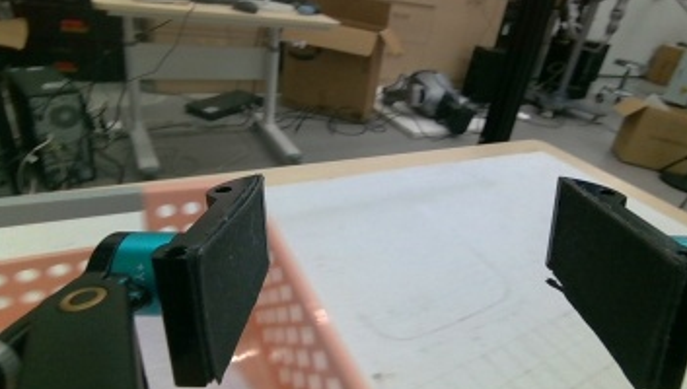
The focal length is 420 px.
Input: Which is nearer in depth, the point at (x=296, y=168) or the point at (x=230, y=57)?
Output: the point at (x=296, y=168)
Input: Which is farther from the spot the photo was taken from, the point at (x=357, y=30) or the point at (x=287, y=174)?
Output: the point at (x=357, y=30)
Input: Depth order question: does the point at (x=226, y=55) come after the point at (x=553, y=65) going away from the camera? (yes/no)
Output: no
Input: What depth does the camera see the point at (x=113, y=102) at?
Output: 2.1 metres
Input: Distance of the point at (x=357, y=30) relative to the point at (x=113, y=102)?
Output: 1.3 metres
